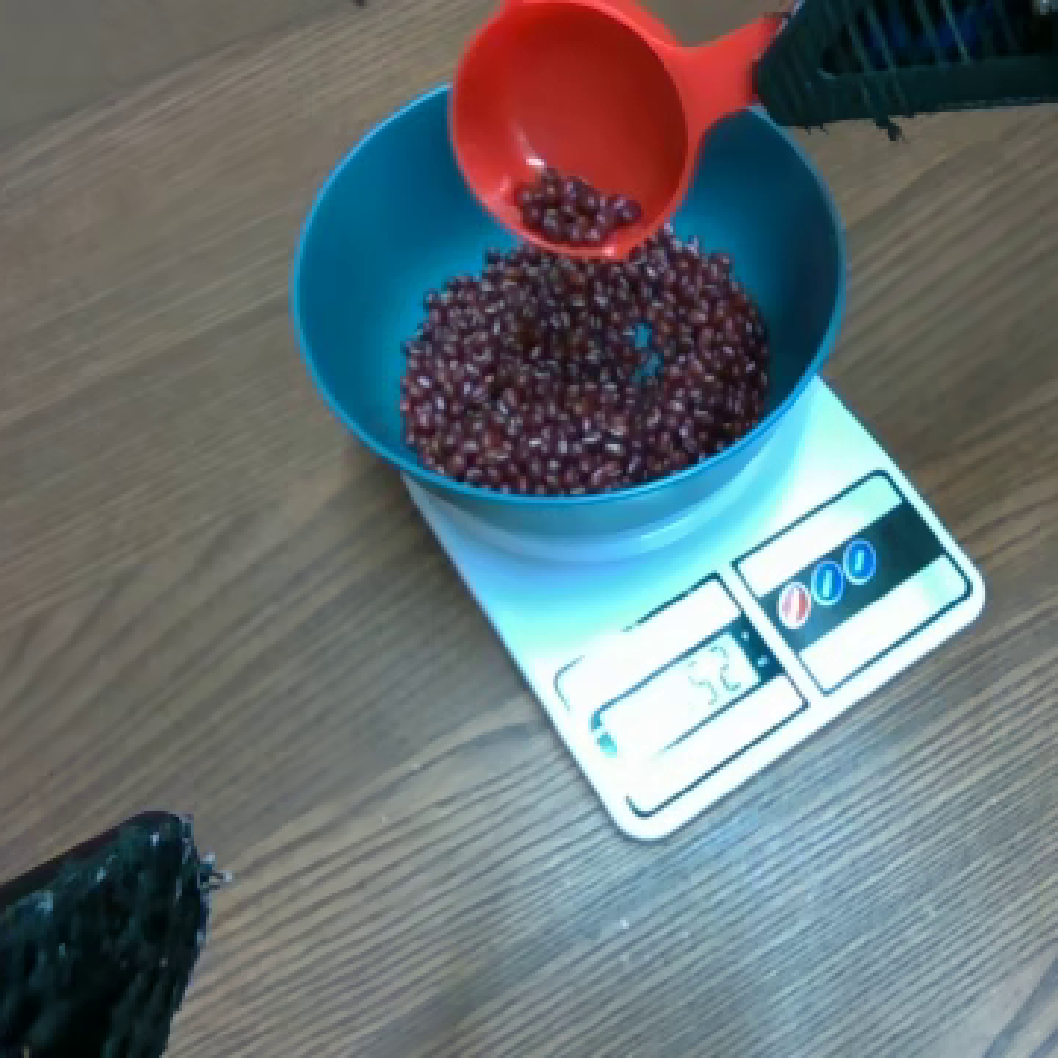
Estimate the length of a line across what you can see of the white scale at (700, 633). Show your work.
Actual size ≈ 15.2 cm
Edges: (521, 669), (875, 443)
Size in the image = √((875 − 521)² + (669 − 443)²) = 420 px
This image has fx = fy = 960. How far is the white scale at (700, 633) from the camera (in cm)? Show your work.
Depth = focal length × actual size / size in the image = 960 × 15.2 / 420 = 34.7 cm
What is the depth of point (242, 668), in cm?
34.4
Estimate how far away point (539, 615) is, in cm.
32.7
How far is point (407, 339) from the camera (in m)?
0.344
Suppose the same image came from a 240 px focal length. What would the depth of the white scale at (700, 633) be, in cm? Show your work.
Depth = focal length × actual size / size in the image = 240 × 15.2 / 420 = 8.7 cm
